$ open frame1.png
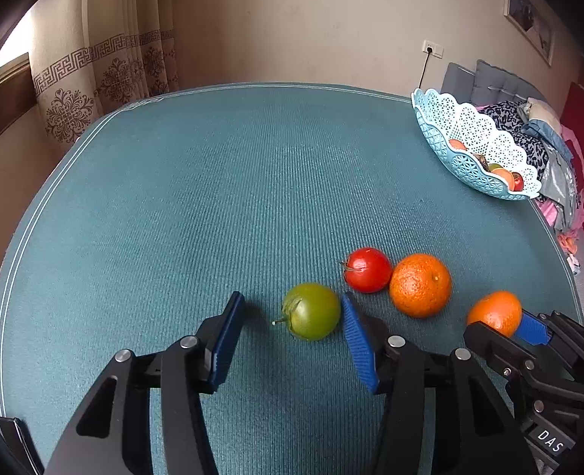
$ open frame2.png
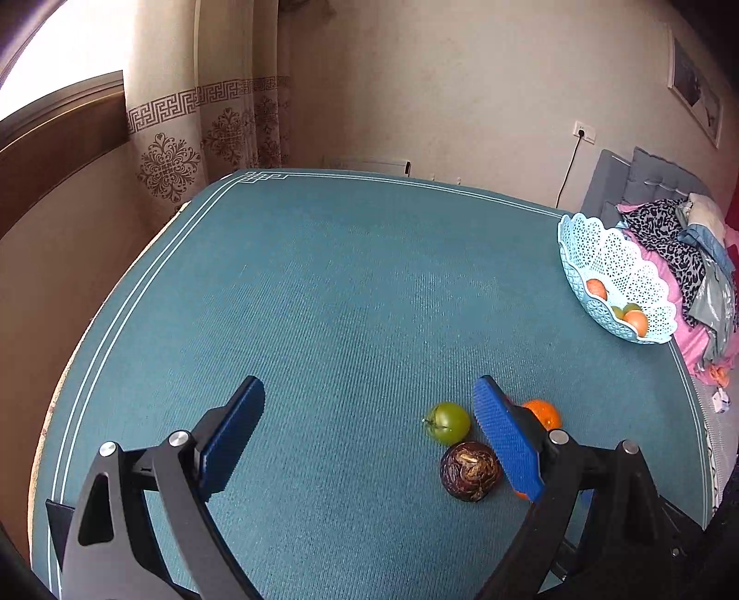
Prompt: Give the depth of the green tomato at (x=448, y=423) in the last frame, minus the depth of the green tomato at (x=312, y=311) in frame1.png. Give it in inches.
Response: 2 inches

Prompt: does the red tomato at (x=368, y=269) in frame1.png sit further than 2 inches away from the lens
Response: yes

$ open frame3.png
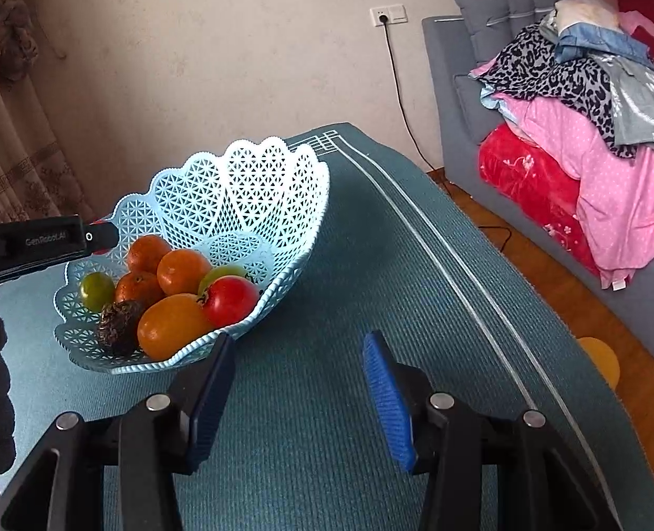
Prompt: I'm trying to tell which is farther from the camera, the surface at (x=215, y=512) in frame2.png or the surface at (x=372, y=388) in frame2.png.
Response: the surface at (x=372, y=388) in frame2.png

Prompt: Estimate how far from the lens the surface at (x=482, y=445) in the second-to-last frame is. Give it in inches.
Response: approximately 6 inches

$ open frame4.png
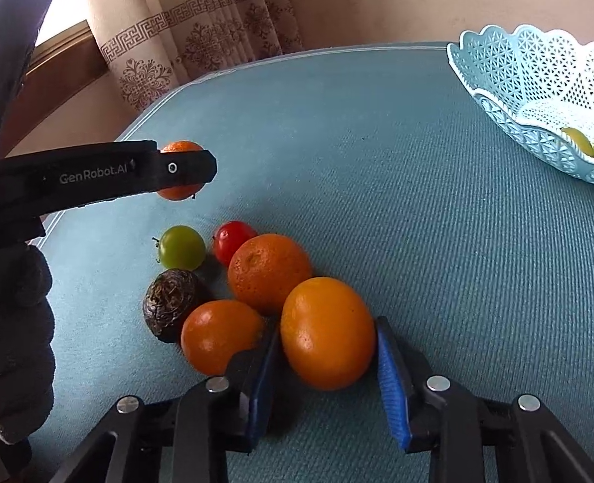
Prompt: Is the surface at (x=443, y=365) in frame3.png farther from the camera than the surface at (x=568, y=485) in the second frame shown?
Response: yes

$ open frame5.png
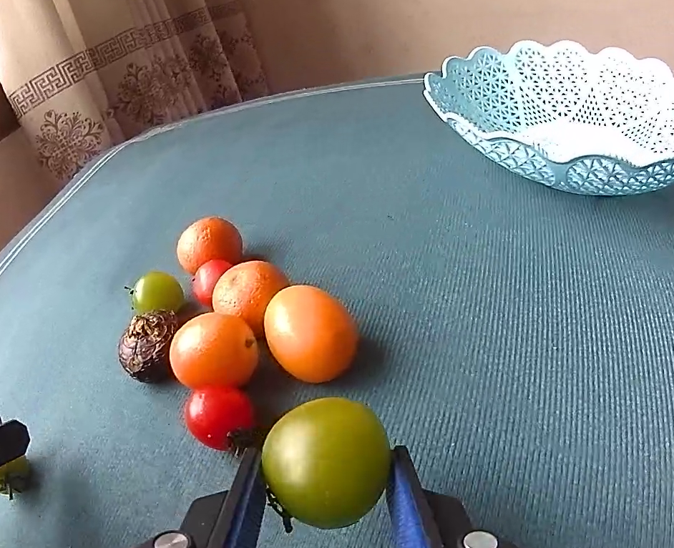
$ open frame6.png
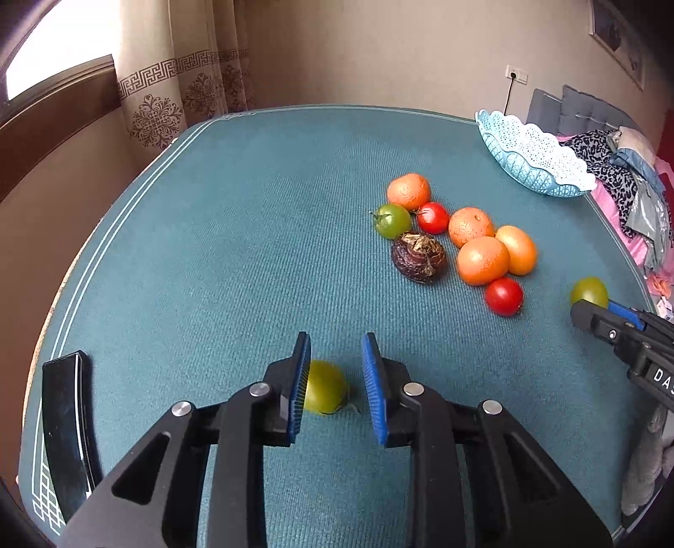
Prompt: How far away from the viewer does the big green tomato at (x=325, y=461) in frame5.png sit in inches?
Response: approximately 4 inches

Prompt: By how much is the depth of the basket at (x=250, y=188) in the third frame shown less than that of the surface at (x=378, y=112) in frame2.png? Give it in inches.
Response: 33 inches

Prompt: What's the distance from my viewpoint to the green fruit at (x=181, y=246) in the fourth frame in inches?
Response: approximately 7 inches

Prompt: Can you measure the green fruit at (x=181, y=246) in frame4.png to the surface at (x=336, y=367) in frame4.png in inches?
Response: approximately 5 inches

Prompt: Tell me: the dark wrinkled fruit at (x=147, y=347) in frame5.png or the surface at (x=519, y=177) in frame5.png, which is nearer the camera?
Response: the dark wrinkled fruit at (x=147, y=347) in frame5.png

